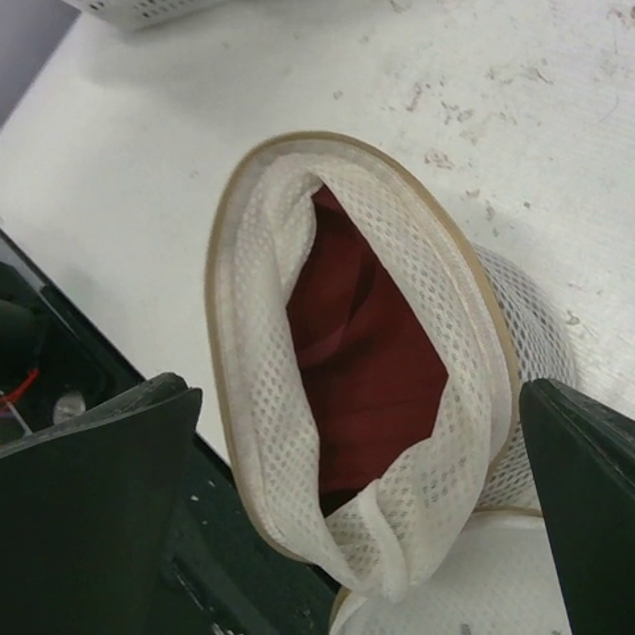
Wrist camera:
The separation between the fingertips and the laundry bag at (381, 327) measures 14.3 cm.
